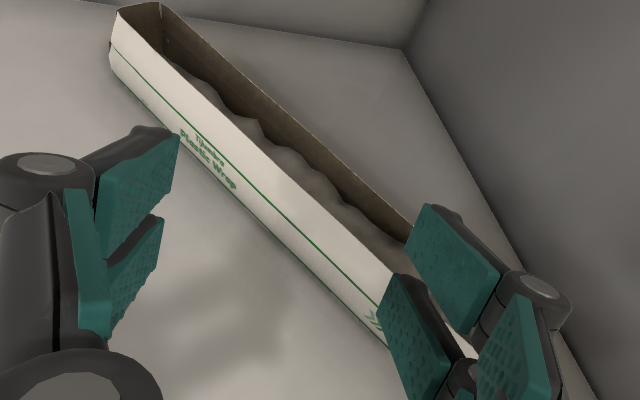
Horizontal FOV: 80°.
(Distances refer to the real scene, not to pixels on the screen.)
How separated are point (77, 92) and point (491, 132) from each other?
31.9cm

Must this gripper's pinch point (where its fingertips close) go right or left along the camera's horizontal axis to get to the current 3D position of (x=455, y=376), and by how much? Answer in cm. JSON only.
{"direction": "right", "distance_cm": 4.7}

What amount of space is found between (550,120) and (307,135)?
0.589 ft

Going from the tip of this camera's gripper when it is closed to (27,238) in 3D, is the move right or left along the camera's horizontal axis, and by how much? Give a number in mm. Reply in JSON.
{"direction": "left", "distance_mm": 36}

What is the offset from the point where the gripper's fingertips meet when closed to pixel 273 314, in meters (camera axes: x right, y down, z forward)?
(-0.016, 0.048, 0.086)

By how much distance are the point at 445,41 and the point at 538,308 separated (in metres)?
0.35

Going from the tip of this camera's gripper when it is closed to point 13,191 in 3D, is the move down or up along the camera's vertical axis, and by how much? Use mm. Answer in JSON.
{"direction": "up", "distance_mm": 18}

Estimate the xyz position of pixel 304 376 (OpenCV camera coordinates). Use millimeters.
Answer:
(-8, 92, 200)

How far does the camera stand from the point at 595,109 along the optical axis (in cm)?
24.8

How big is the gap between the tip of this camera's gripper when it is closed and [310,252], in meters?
0.10

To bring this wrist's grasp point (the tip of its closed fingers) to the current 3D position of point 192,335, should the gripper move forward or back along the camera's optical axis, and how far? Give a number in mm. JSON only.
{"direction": "forward", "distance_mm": 67}

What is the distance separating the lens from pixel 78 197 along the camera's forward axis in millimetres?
68

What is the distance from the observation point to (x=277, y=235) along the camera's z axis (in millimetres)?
238

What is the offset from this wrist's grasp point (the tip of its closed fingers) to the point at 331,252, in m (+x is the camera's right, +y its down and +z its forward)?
(0.017, 0.013, 0.085)

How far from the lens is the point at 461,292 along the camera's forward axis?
104 mm

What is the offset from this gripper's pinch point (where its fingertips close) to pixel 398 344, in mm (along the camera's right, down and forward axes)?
(36, 32, 1)

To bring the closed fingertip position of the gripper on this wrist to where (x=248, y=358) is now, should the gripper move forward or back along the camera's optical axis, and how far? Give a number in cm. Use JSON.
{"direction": "forward", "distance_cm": 6.9}

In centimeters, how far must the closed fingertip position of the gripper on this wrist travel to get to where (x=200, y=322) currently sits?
10.1

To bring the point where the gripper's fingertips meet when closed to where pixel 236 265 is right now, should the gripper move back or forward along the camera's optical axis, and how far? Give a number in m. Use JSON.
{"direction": "forward", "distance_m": 0.096}

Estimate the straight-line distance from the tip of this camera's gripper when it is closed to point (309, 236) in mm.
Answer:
90
